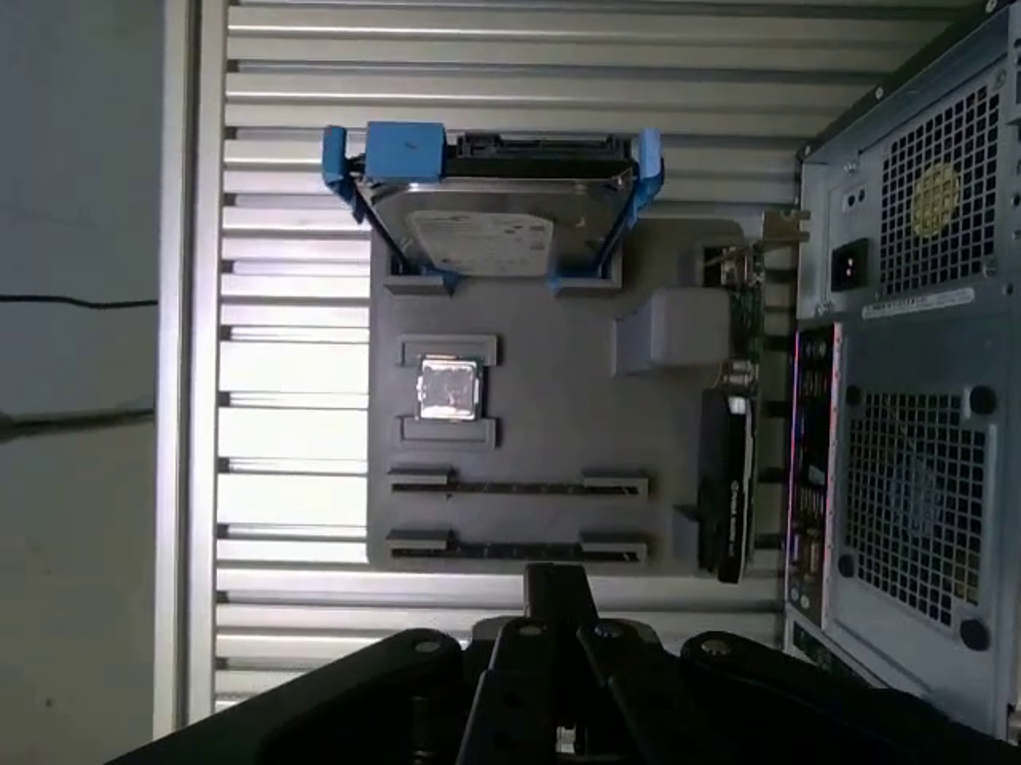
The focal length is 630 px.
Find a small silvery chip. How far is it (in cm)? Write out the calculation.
Pixel: (449, 381)
Opposite edges: (417, 388), (479, 388)
Apparent size = 479 - 417 = 62 px
Actual size ≈ 3.5 cm
Distance = focal length · actual size / apparent size = 630 · 3.5 / 62 = 35.6 cm
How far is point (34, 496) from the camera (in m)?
1.173
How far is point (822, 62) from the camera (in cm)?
37.1
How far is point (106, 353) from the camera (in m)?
1.187
